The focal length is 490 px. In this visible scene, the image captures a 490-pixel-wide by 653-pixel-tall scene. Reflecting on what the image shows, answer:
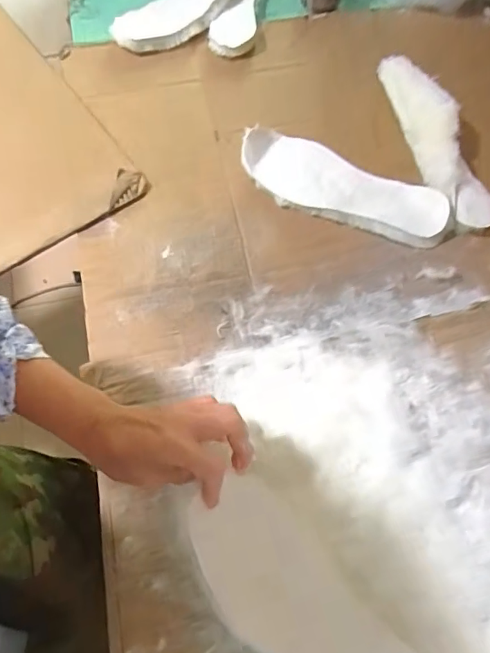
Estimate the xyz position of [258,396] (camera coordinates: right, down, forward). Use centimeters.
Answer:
(1.3, 6.7, 46.7)

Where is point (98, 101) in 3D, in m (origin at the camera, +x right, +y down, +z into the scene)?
(-0.194, -0.296, 0.677)

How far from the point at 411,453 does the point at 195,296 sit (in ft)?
0.902

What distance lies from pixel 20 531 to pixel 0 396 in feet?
0.488

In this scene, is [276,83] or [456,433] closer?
[456,433]

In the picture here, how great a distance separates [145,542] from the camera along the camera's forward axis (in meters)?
0.407

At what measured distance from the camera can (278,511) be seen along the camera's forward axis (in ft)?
1.349

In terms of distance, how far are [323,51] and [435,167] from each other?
10.48 inches

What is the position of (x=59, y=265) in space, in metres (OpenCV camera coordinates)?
(-0.213, -0.069, 0.572)

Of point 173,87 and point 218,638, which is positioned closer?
point 218,638

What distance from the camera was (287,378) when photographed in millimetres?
468

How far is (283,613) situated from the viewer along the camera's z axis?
1.247ft

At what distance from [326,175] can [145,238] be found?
225 millimetres

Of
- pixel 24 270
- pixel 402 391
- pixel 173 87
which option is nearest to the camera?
pixel 402 391

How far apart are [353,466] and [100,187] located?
43.1 centimetres

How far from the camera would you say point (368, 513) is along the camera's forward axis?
0.410 meters

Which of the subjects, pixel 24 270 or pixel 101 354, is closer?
pixel 101 354

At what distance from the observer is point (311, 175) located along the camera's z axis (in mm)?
591

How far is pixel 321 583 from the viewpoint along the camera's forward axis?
0.388 m

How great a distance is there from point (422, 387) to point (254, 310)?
0.616ft

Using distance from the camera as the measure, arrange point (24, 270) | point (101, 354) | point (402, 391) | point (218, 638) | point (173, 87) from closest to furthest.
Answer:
point (218, 638)
point (402, 391)
point (101, 354)
point (24, 270)
point (173, 87)

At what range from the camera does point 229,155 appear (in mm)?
636

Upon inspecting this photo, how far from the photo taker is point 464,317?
0.481 metres
